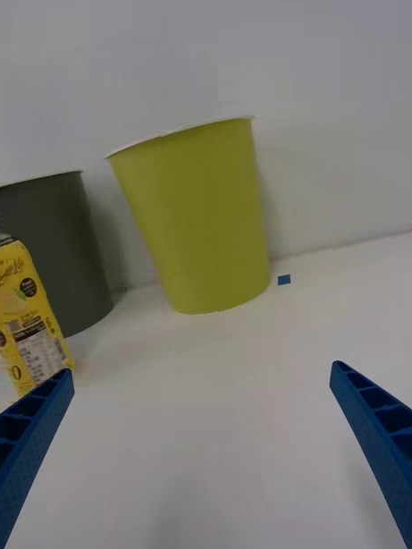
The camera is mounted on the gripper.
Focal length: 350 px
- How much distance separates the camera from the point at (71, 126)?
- Roughly 57 centimeters
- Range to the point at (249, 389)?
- Roughly 29 centimeters
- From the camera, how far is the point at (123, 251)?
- Roughly 65 centimeters
